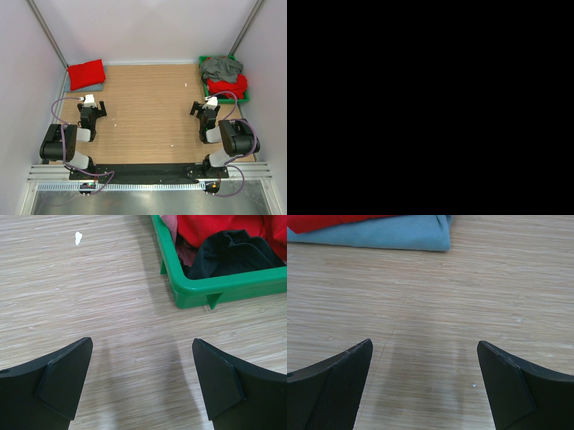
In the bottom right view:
- What is the distance between pixel (406, 295) and the folded blue-grey t-shirt located at (399, 235), measured point to point? Tell me briefly.
- It's about 8.1cm.
- What is the distance between pixel (392, 301) and pixel (425, 326), measured point to point? Tell me briefly.
- It's about 5.4cm.
- What is the distance between pixel (410, 287) and pixel (484, 225), measured point to point? Tell me briefly.
- It's about 16.3cm.
- What is the distance between pixel (428, 265) and pixel (354, 223), measured point to point? Tell me briefly.
- It's about 11.1cm.
- Along the viewing direction, how far away is the folded blue-grey t-shirt located at (399, 235)? Tell me briefly.
- The camera is 23.1cm from the folded blue-grey t-shirt located at (399, 235).
- How far from the camera would you say pixel (425, 326) is? Tell me briefly.
- Looks like 20.6cm.
